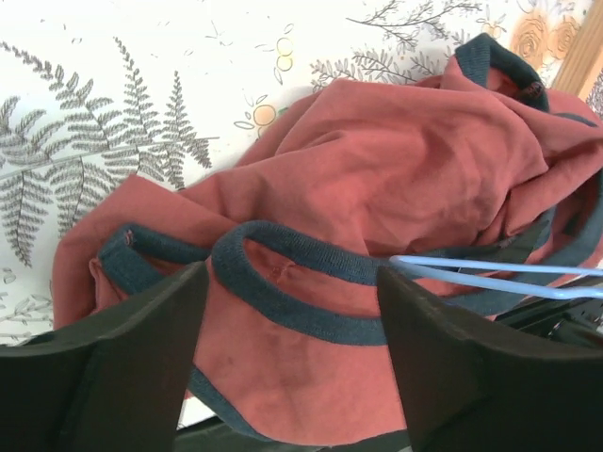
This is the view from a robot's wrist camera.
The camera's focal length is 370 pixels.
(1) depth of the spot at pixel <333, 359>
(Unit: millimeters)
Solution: About 180 millimeters from the camera.
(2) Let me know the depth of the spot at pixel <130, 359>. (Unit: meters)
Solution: About 0.085 meters.
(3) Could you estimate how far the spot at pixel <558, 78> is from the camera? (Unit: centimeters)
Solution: That's 29.1 centimeters.
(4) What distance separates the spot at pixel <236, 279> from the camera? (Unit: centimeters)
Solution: Approximately 15.4 centimeters.
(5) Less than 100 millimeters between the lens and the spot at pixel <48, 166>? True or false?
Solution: false
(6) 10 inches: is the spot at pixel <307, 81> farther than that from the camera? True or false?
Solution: false
